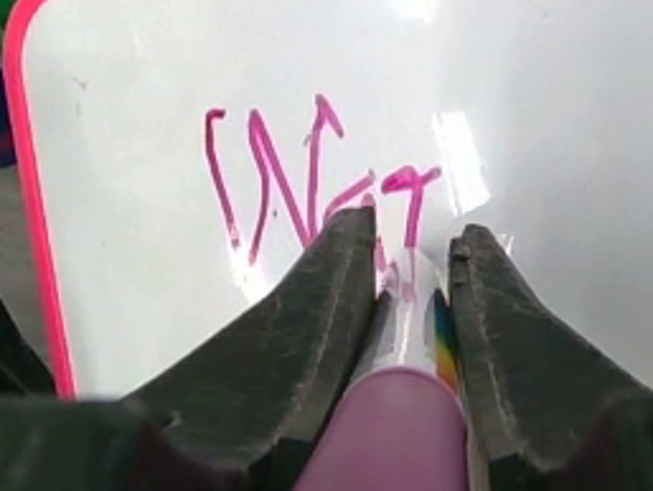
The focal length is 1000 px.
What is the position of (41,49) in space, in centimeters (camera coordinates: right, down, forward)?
(-7.0, -4.9, 24.9)

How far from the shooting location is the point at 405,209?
203 millimetres

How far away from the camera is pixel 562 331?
0.100m

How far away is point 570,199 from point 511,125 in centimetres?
1.8

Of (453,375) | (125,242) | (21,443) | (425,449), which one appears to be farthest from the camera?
(125,242)

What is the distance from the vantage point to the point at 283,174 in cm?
21.8

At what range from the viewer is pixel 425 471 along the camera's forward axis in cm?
7.3

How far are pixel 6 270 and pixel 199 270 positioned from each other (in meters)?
0.290

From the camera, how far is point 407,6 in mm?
192

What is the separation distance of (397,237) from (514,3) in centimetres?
5.4

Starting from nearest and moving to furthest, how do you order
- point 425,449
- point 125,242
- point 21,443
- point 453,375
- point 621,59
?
point 21,443 → point 425,449 → point 453,375 → point 621,59 → point 125,242

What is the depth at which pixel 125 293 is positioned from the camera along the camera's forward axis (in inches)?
9.94

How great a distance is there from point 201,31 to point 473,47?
0.066 m

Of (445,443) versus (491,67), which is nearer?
(445,443)

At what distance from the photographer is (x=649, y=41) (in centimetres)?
16.8

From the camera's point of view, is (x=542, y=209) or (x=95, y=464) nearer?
(x=95, y=464)

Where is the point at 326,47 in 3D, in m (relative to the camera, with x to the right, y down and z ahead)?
(0.000, -0.041, 0.204)

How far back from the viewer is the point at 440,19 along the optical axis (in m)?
0.189

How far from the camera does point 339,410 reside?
8.7 cm

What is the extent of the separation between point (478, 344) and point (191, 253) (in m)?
0.148

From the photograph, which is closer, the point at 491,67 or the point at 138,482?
the point at 138,482

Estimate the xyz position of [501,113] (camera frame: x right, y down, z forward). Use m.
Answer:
(0.033, -0.025, 0.186)

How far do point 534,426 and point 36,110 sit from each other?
0.205m
